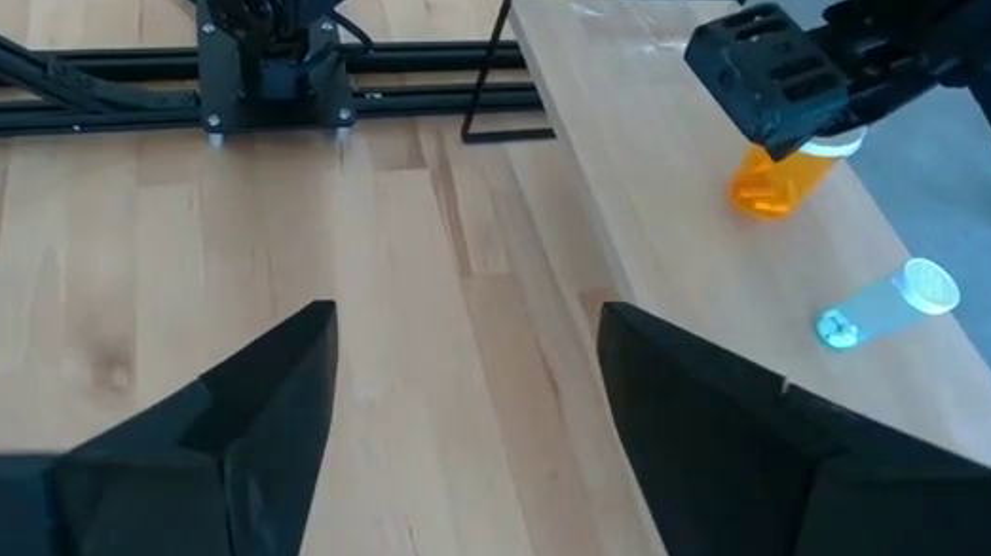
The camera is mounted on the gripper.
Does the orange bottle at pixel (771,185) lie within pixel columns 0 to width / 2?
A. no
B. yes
A
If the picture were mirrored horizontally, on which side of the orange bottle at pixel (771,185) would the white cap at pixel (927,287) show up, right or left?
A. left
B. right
A
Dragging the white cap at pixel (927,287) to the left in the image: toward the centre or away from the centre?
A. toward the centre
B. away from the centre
A
